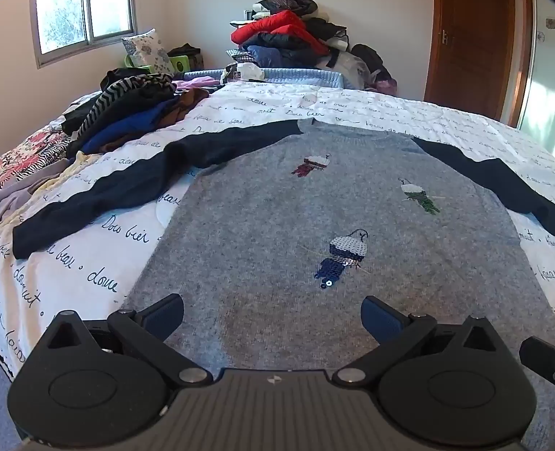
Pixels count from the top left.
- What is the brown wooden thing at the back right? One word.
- Door
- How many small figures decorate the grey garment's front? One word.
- Three
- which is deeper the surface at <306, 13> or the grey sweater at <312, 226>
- the surface at <306, 13>
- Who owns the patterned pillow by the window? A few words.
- Can't tell from the photo.
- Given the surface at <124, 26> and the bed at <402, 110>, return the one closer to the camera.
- the bed at <402, 110>
